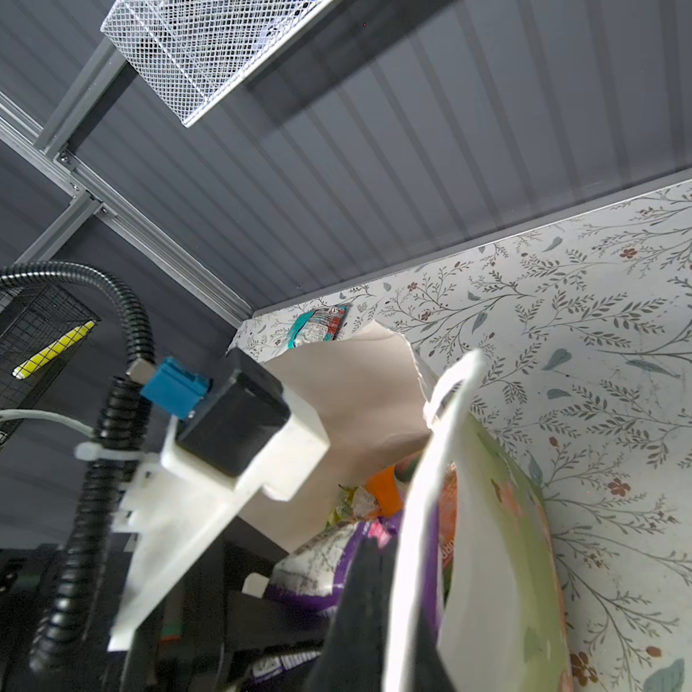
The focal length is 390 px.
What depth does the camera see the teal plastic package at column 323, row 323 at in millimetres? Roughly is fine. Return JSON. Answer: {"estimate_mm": 669}
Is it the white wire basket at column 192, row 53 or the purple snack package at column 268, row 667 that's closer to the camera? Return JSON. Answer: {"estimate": "purple snack package"}
